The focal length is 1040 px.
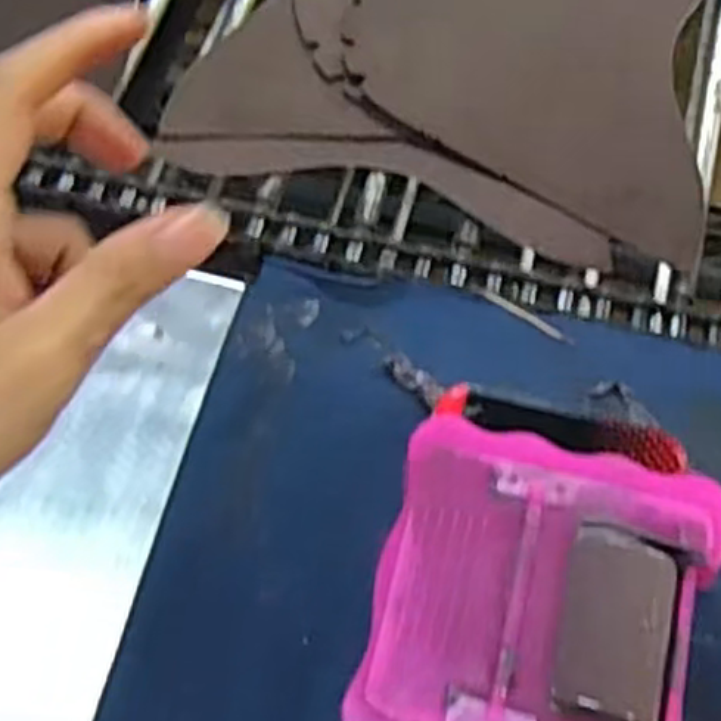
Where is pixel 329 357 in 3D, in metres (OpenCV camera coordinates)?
(-0.015, -0.003, 0.506)

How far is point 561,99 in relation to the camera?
572 mm

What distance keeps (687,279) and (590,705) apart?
0.27 metres

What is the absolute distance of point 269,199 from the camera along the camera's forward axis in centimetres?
56.8

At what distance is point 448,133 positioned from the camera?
57.1 centimetres

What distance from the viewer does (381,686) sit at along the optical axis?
0.33m

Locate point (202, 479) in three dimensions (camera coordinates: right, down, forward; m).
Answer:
(-0.073, 0.053, 0.491)

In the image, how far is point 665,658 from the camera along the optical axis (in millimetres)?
335

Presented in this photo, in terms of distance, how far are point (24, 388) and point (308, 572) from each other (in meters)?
0.24

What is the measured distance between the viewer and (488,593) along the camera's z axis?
34.0 centimetres

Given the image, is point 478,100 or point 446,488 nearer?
point 446,488

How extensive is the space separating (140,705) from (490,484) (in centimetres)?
20.1

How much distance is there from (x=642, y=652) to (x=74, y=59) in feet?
0.79

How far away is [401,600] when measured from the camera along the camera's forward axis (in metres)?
0.34

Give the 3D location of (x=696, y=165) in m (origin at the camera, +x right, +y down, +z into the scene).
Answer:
(0.185, -0.108, 0.558)

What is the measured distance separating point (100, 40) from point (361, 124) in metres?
0.34

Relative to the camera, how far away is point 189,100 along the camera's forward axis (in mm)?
588

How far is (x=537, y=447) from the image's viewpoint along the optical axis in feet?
1.17

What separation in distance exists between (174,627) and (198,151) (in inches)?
10.06
